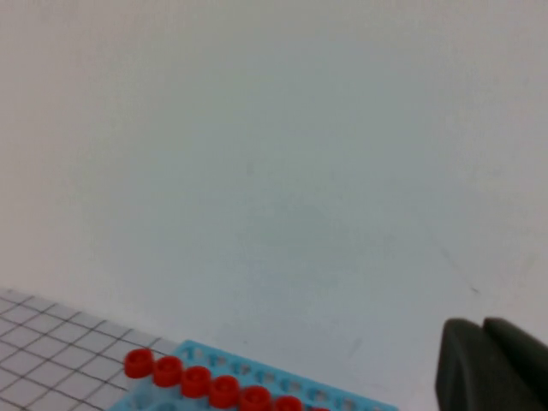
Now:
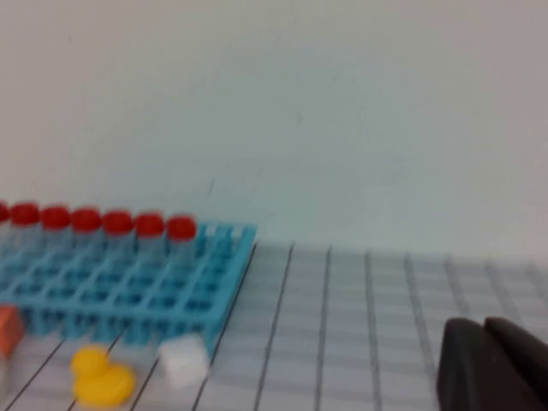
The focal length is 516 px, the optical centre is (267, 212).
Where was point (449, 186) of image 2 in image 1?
out of view
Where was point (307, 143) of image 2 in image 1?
hidden
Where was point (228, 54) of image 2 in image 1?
[401, 226]
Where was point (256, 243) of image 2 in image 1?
out of view
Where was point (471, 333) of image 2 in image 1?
on the gripper
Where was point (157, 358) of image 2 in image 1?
out of view
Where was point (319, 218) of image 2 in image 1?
out of view
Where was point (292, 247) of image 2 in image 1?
out of view
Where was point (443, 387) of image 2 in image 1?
on the gripper
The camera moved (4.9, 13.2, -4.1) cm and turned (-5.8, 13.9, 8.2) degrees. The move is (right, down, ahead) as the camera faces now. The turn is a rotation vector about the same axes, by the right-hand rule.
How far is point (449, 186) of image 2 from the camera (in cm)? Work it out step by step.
Same point in image 1: out of view, so can't triangulate
Estimated depth ≈ 62.5 cm
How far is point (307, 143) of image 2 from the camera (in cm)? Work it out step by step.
Same point in image 1: hidden, so can't triangulate
Estimated depth ≈ 63.0 cm
